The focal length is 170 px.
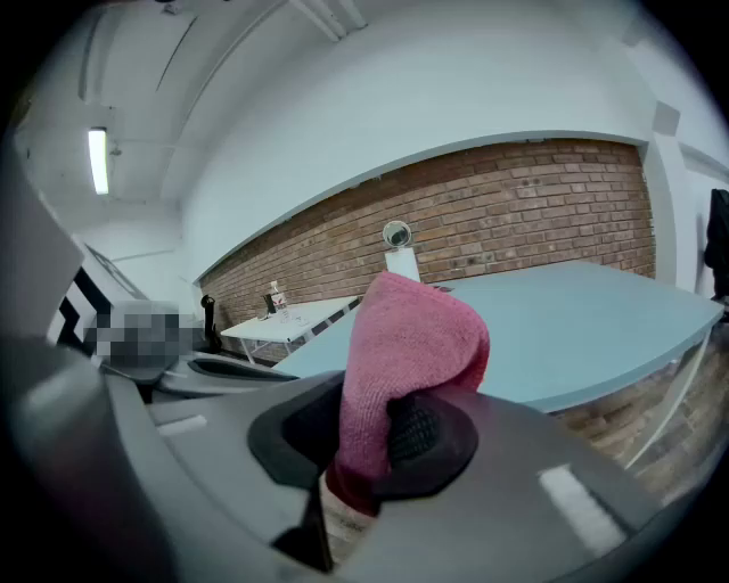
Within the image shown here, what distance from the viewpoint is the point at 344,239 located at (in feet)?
3.62

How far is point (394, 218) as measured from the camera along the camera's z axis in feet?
3.10

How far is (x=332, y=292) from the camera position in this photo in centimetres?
122.7

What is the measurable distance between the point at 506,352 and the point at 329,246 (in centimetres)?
112.0

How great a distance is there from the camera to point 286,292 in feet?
4.71

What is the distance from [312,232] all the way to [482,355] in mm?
1283

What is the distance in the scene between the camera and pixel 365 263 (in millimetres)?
1080

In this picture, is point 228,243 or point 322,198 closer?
point 322,198

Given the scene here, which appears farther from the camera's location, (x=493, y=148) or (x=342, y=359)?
(x=493, y=148)

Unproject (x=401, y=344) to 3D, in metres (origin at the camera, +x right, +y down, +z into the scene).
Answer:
(0.017, 0.029, 0.084)

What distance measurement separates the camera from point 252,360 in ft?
3.52

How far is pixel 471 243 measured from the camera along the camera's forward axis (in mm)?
811

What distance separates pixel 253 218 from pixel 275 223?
0.815 ft

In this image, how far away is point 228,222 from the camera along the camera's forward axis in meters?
1.44

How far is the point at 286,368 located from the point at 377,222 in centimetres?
88.7

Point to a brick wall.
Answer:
(535, 193)

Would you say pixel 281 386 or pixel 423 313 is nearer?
pixel 281 386

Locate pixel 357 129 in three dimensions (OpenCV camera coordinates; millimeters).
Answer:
(-58, -893, 770)
